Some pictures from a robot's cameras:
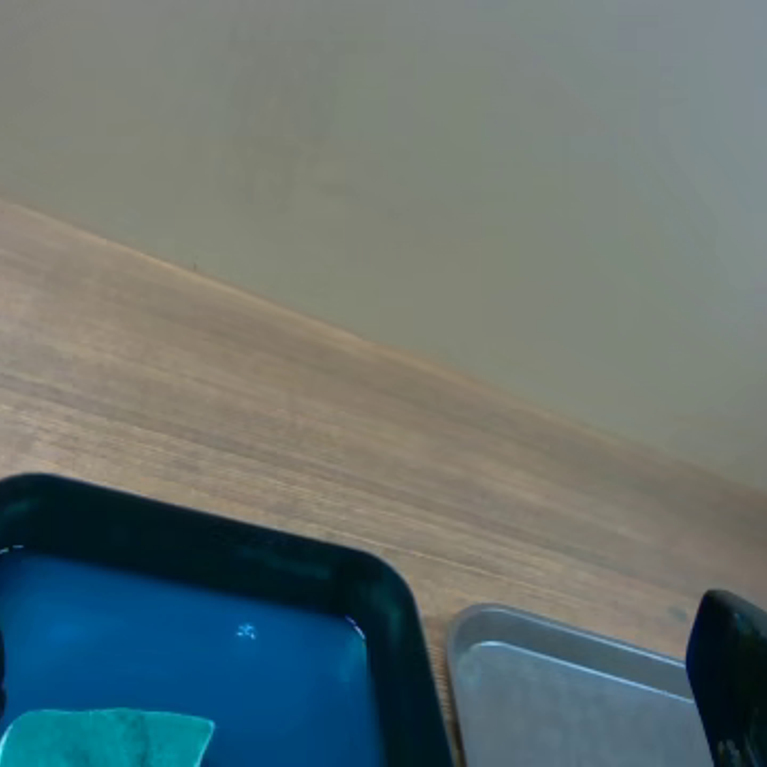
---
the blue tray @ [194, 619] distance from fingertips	0.227 m
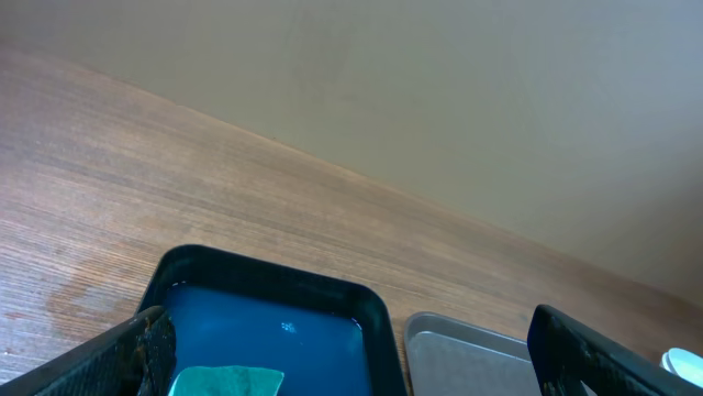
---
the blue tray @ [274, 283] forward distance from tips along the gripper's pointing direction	0.173 m
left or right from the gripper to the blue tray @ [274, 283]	Left
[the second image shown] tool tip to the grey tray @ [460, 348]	0.325 m
